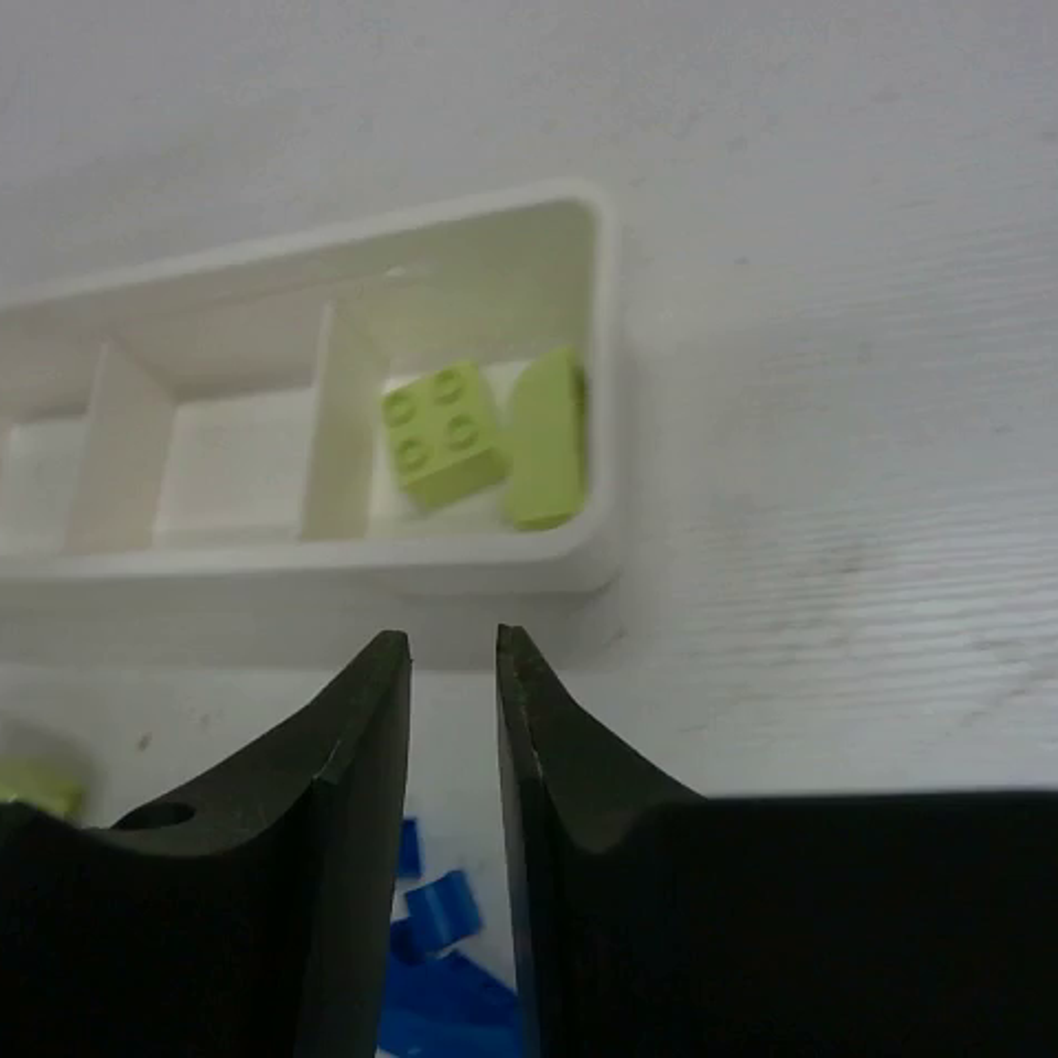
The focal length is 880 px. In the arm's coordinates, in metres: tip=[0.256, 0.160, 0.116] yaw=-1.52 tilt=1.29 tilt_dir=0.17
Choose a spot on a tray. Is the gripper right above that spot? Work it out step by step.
Tray: pixel (607, 375)
Going straight down, the gripper lands at: (604, 734)
Offset right in the picture ≈ 0.023 m
Offset up in the picture ≈ 0.066 m
Picture right, in the arm's axes = (cos(yaw), sin(yaw)) = (cos(-1.52), sin(-1.52)) = (0.051, -0.999)
Picture up, in the arm's axes = (-sin(yaw), cos(yaw)) = (0.999, 0.051)
Move = offset right * picture right + offset up * picture up = 0.023 * (0.051, -0.999) + 0.066 * (0.999, 0.051) = (0.067, -0.020) m
Goal = tip + move = (0.256, 0.160) + (0.067, -0.020) = (0.323, 0.140) m
Length of the move = sqrt(0.067^2 + (-0.020)^2) = 0.070 m
Lined up (within 0.02 m)? 0.070 >= 0.02, so no
